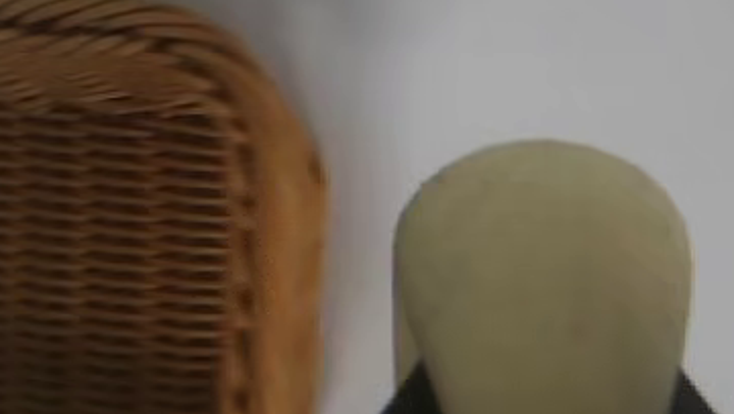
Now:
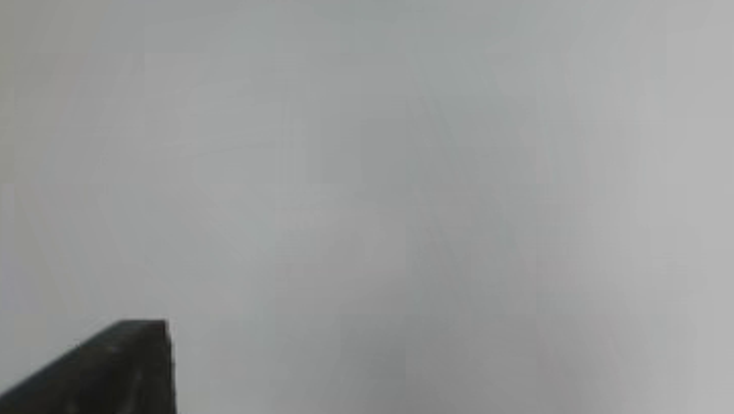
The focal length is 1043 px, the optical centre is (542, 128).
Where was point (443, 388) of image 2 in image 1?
out of view
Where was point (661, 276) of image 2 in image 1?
out of view
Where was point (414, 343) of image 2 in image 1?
out of view
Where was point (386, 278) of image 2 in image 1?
out of view
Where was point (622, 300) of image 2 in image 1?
out of view
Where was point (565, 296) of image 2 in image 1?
out of view
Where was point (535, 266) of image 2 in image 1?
out of view
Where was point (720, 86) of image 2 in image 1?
out of view
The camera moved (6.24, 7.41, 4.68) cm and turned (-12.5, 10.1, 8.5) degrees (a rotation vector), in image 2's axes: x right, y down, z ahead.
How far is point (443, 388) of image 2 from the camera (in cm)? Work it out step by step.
Match in image 1: out of view, so can't triangulate
Depth ≈ 31.4 cm
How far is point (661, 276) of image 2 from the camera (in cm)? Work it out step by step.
Match in image 1: out of view, so can't triangulate
Depth ≈ 30.7 cm
